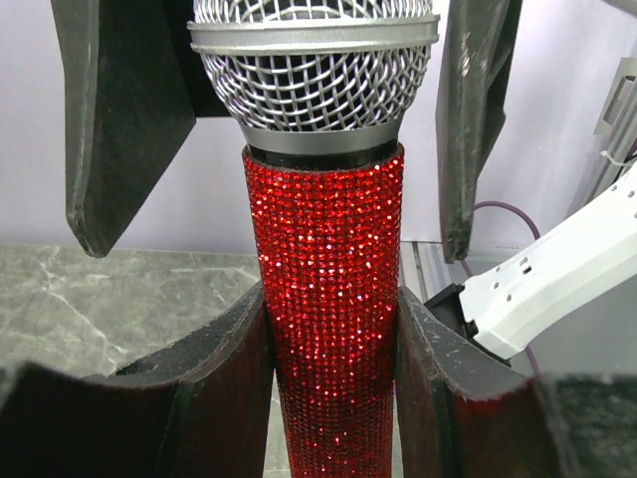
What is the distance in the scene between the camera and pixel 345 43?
7.3cm

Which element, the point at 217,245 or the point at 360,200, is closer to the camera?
the point at 360,200

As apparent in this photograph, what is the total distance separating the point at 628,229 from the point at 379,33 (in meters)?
0.292

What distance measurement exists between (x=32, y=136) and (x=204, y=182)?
226mm

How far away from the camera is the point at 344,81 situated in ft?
0.254

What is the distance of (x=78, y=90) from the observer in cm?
10.5

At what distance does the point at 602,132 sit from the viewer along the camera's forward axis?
0.560 metres

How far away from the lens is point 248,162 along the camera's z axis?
0.319 feet

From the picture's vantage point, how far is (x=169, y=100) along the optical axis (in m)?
0.140

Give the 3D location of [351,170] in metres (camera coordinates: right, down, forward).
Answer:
(0.007, -0.014, 0.090)

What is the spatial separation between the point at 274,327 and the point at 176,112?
0.259 ft

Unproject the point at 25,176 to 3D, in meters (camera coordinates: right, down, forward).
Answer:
(-0.413, -0.088, 0.643)

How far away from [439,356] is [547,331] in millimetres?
550

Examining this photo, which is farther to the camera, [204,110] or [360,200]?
[204,110]

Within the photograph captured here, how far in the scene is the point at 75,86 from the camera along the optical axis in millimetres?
105

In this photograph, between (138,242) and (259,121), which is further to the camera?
(138,242)

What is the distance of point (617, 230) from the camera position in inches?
11.28

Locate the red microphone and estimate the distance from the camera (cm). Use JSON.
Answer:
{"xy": [329, 289], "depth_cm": 10.2}
